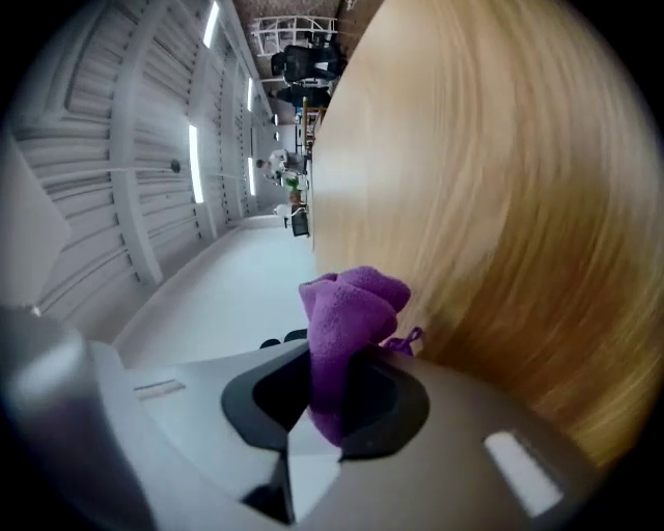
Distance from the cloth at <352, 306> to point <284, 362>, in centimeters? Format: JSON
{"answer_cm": 4.6}

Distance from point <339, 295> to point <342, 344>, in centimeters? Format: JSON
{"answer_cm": 2.8}

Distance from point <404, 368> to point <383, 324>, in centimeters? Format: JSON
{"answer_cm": 3.1}

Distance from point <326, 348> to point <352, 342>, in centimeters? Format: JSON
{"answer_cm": 1.5}

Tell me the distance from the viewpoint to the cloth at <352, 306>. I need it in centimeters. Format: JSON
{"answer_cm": 8.6}

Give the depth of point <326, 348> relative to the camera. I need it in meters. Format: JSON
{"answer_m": 0.080}

